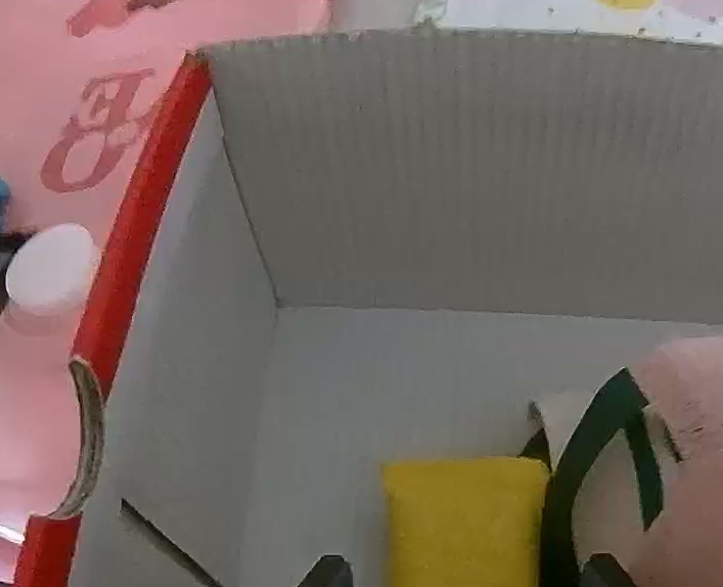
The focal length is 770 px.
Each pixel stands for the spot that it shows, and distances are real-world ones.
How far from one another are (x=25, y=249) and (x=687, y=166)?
0.726 ft

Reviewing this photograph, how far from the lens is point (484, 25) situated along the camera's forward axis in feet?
1.097

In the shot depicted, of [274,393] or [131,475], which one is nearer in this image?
[131,475]

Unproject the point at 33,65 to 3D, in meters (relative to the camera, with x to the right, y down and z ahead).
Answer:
(-0.166, -0.116, 0.349)

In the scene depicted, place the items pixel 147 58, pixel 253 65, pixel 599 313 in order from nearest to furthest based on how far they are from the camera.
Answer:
1. pixel 253 65
2. pixel 599 313
3. pixel 147 58

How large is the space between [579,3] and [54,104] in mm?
248

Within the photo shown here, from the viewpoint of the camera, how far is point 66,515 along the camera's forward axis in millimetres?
117

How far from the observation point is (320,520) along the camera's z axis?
0.215m

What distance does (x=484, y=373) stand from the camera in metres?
0.234

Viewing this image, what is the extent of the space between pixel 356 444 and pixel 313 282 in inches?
2.10

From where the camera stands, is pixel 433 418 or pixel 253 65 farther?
pixel 433 418

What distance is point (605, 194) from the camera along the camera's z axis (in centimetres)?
19.6

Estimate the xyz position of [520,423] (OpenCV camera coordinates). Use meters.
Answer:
(0.047, 0.039, 0.223)

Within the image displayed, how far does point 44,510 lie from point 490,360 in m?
0.140

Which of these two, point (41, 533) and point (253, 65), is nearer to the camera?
point (41, 533)

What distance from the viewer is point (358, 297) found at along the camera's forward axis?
24.7 centimetres

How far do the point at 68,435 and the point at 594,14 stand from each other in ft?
0.941

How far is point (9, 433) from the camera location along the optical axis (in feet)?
0.718

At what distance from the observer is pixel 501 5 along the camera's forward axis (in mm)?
343

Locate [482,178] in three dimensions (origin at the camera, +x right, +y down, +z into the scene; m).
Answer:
(0.031, -0.031, 0.199)

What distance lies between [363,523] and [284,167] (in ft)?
0.333

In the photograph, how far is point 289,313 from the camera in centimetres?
25.5

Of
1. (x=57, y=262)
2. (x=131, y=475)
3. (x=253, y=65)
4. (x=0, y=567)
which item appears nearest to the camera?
(x=131, y=475)
